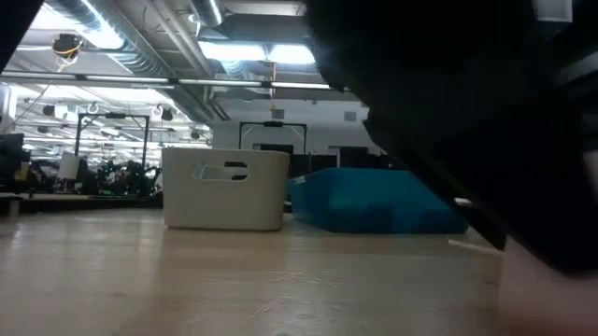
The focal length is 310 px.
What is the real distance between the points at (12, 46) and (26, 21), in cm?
3.5
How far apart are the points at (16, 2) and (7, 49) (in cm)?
5.9
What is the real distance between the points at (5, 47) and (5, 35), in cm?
1.4
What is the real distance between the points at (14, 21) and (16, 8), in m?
0.014
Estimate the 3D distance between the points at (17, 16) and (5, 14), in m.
0.009
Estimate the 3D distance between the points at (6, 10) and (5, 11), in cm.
0.1
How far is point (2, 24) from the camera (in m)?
0.317
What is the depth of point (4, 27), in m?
0.320
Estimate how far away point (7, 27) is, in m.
0.321
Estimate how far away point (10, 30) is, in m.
0.325
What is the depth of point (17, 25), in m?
0.325
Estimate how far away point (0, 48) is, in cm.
33.2
